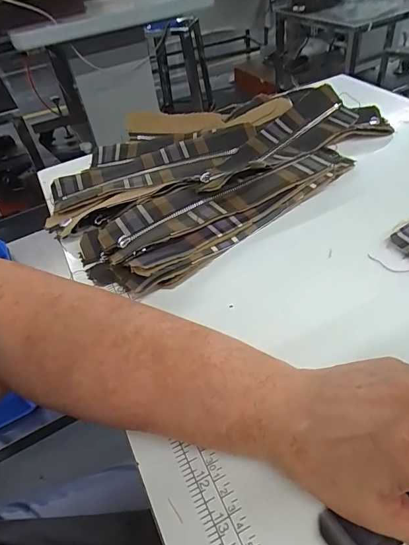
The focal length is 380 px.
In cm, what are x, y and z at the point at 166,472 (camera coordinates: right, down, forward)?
(-2.3, 12.3, 22.8)

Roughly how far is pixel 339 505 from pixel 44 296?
211 mm

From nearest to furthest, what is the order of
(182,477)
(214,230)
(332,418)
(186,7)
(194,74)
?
(332,418) < (182,477) < (214,230) < (186,7) < (194,74)

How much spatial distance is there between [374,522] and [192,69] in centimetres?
279.1

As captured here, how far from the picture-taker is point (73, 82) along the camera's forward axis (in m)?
1.64

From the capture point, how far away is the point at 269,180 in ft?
1.30

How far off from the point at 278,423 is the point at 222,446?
3.8 cm

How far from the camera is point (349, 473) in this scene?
17.6 cm

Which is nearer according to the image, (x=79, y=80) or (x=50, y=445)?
(x=50, y=445)

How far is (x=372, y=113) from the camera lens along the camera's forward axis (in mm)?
511

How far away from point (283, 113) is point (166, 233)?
24.8 centimetres

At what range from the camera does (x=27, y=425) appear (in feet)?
1.81

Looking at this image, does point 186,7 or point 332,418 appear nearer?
point 332,418

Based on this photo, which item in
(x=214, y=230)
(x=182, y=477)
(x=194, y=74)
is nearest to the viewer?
(x=182, y=477)

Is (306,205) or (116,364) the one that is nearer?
(116,364)

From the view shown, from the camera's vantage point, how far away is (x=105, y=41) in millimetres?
1396

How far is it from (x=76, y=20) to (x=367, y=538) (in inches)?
57.03

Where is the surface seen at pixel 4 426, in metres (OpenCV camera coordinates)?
(-0.287, 0.222, 0.543)

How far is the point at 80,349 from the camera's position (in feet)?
0.76

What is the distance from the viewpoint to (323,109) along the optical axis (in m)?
0.49

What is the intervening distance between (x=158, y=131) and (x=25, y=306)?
365 mm

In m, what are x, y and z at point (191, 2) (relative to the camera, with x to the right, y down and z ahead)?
(-0.049, -1.027, 1.481)

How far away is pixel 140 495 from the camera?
1.252 ft
